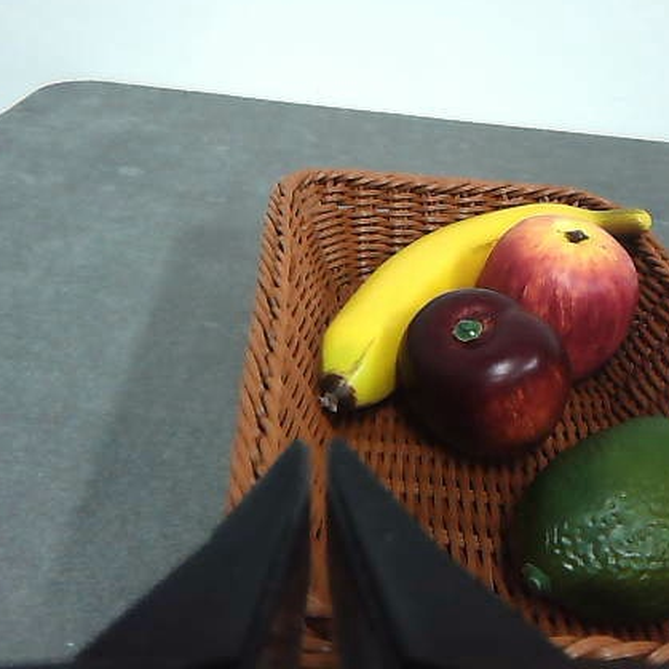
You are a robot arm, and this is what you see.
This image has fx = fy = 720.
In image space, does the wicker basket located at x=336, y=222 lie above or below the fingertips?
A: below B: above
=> B
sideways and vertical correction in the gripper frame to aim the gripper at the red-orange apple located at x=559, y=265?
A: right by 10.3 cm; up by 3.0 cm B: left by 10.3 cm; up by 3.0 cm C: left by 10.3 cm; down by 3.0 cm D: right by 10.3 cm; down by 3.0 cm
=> D
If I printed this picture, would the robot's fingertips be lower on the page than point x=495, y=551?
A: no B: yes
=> A
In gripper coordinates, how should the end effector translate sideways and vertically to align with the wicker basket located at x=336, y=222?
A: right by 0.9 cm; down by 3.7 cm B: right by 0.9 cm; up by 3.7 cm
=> A
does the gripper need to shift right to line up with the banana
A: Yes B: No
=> A
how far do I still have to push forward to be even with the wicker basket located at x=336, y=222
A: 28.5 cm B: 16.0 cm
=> A
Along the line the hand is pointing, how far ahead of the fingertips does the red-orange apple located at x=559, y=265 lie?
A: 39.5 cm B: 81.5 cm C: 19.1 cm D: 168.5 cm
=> C
